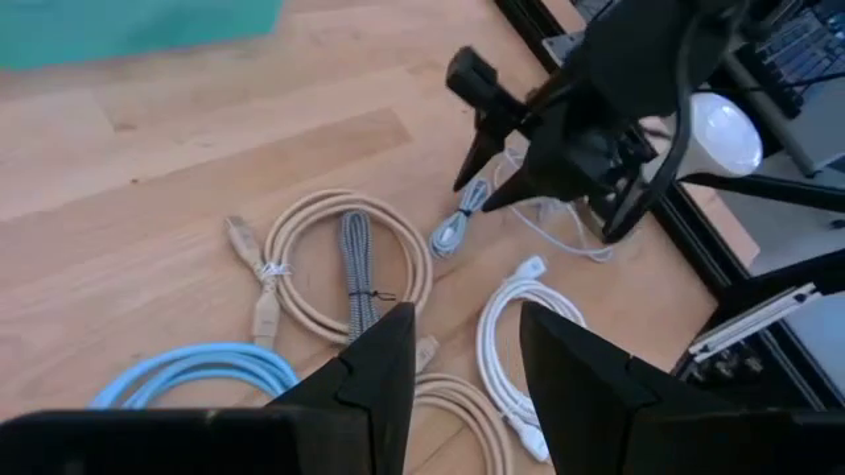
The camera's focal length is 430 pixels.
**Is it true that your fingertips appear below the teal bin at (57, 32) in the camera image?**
Yes.

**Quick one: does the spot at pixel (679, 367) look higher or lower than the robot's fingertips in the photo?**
In the photo, the spot at pixel (679, 367) appears lower than the robot's fingertips.

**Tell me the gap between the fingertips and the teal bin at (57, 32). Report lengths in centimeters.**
It's 39.4 centimeters.

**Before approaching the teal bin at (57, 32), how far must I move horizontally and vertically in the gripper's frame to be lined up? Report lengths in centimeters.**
Move the gripper 28.7 centimeters to the left and 9.4 centimeters up.

